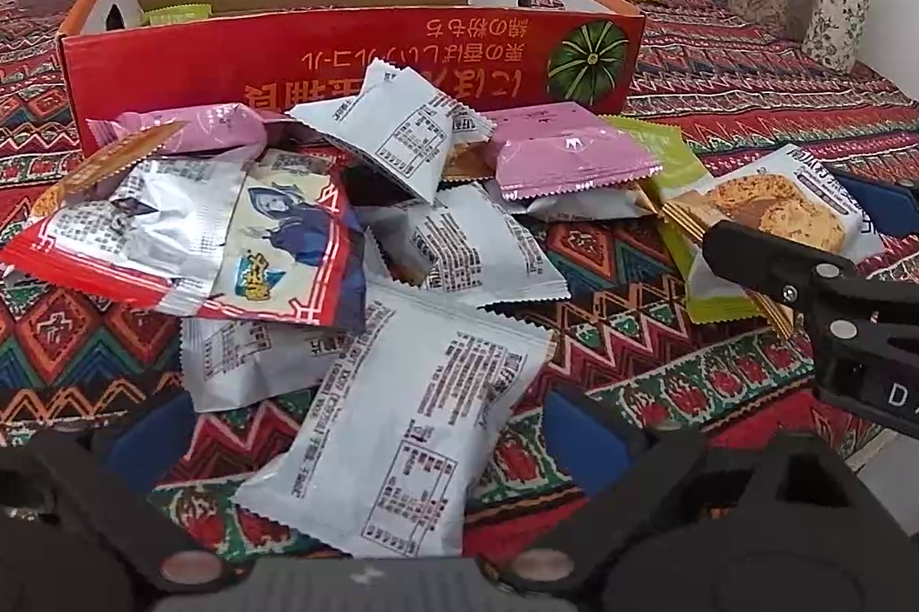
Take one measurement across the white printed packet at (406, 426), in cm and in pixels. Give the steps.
Real size: about 4.8 cm
Opposite edges: (319, 388), (487, 462)
Apparent size = sqrt((487 - 319)^2 + (462 - 388)^2) = 184 px
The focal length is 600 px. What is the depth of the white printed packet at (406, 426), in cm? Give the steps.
Depth = focal length * real size / apparent size = 600 * 4.8 / 184 = 15.7 cm
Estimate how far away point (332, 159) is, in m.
0.219
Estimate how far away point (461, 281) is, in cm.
19.6
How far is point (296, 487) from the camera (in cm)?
14.4
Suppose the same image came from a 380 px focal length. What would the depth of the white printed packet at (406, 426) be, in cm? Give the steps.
Depth = focal length * real size / apparent size = 380 * 4.8 / 184 = 9.9 cm
